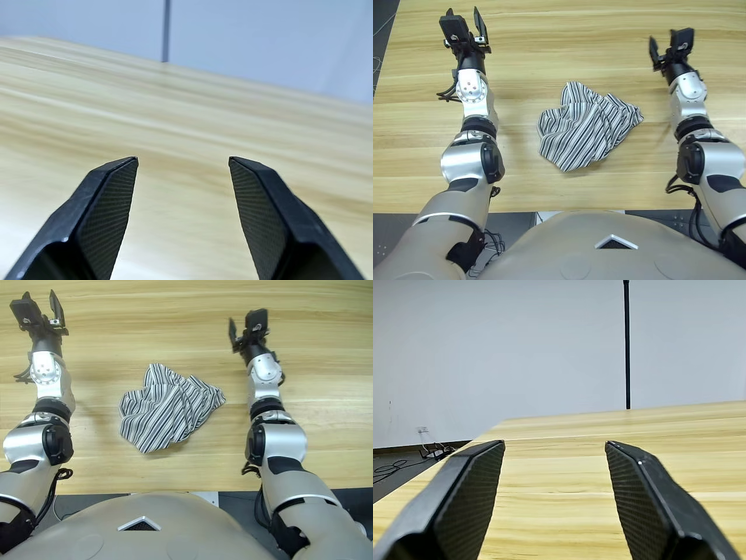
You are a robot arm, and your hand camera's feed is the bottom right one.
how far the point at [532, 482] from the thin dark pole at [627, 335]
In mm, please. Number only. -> 761
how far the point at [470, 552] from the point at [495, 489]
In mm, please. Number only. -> 30
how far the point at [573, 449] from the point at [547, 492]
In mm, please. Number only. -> 176
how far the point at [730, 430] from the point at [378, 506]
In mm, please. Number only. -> 745
